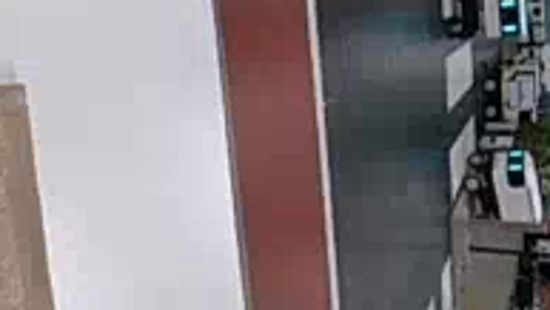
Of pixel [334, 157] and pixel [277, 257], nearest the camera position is pixel [277, 257].
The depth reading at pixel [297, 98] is 2.83 meters.
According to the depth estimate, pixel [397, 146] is 4.40 meters from the camera.
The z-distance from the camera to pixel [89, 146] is 0.28 meters.
